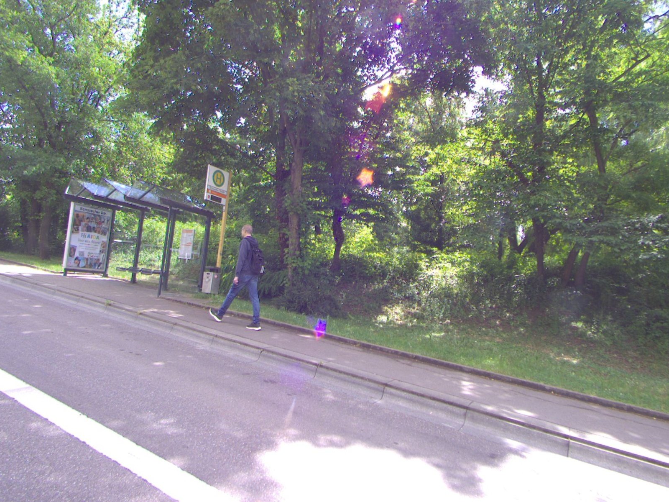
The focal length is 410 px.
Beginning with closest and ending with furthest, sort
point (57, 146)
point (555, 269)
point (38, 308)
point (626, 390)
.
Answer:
1. point (626, 390)
2. point (38, 308)
3. point (555, 269)
4. point (57, 146)

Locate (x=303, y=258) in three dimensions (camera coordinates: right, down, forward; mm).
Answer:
(-848, 201, 11322)

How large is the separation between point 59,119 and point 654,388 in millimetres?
20056

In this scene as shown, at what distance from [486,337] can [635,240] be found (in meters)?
3.73

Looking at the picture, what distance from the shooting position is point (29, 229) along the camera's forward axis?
20.5 m

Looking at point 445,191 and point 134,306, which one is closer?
point 134,306

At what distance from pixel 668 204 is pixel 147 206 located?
1444 centimetres

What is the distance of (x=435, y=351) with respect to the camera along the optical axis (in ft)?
24.5

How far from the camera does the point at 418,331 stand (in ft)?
35.0

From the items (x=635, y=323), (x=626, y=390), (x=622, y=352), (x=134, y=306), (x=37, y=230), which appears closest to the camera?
(x=626, y=390)

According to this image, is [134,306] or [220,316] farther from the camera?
[134,306]

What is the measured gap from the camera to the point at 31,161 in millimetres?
14772

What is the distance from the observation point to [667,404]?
5.81 meters

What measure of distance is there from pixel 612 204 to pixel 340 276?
8654 mm

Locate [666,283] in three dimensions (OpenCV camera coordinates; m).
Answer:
(8.21, 0.79, 10.34)

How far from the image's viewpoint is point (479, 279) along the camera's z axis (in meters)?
14.2

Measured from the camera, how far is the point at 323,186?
12408mm

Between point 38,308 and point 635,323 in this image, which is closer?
point 38,308

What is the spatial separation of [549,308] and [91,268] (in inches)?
553

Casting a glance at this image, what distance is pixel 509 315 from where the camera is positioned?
11462mm

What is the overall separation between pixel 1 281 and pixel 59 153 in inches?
323

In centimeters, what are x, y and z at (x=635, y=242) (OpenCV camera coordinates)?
(638, -18, 887)

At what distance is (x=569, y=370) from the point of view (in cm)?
748
